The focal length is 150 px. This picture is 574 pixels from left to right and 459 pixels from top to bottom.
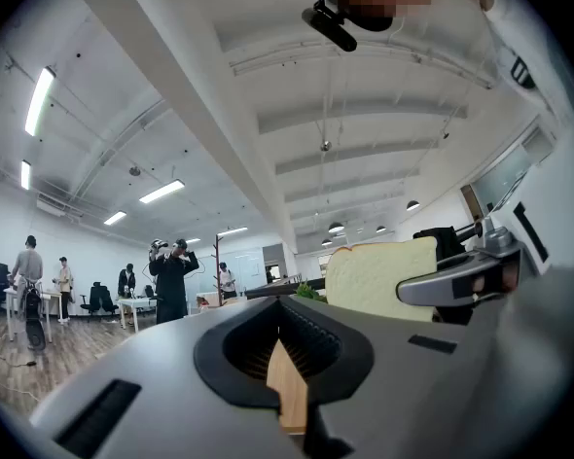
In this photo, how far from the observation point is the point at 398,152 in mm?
3505

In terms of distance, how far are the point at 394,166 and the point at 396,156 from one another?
64.4cm

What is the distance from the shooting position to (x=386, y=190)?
5433mm

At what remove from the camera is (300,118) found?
2.317m

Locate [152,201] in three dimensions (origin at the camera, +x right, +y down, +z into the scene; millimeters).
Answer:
(-4067, -834, 3395)

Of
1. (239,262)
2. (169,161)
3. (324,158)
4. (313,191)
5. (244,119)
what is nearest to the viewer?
(244,119)

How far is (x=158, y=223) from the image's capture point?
4534 mm

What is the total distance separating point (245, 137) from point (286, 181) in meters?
2.731

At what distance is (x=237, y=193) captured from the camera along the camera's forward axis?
14.058 ft

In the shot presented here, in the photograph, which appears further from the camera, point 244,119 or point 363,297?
point 244,119

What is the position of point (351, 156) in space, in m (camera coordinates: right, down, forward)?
(1.738, -1.938, 3.509)

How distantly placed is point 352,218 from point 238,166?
21.524ft

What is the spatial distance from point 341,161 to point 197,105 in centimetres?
390.9

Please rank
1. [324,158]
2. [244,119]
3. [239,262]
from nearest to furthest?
[244,119]
[324,158]
[239,262]

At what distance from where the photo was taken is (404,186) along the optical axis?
5.441 meters

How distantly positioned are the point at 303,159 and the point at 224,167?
284.1cm

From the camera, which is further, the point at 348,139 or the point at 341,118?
the point at 348,139

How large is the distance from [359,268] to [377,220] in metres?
8.189

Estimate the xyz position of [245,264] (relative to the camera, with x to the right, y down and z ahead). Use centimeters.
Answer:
(-166.7, 145.3, 571.9)

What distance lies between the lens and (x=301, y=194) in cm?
497.9

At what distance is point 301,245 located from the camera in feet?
22.621

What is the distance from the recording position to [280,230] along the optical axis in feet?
11.977

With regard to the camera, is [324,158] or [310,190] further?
[310,190]
